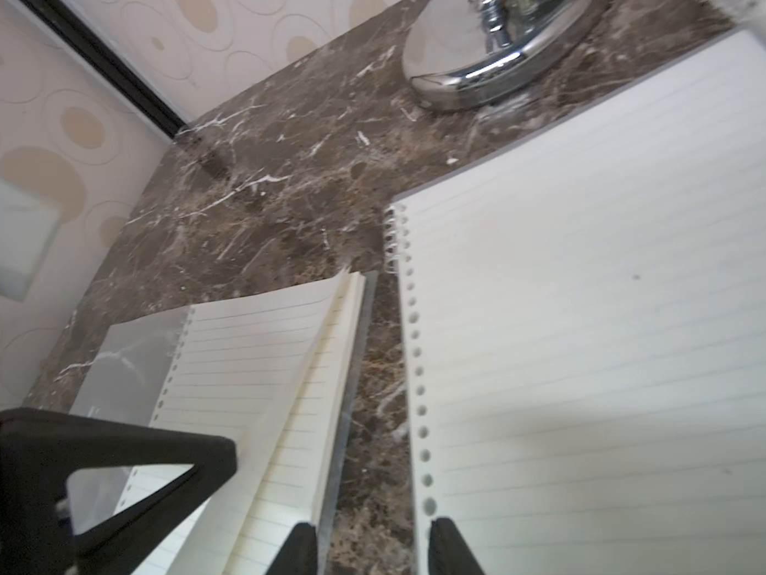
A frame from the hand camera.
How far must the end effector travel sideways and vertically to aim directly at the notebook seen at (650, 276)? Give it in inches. Centering the claw on the notebook seen at (650, 276) means moving it 4.3 inches to the right and 1.6 inches up.
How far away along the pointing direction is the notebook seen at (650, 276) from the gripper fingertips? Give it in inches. Along where the gripper points, the separation between its tips and the notebook seen at (650, 276) is 3.0 inches.
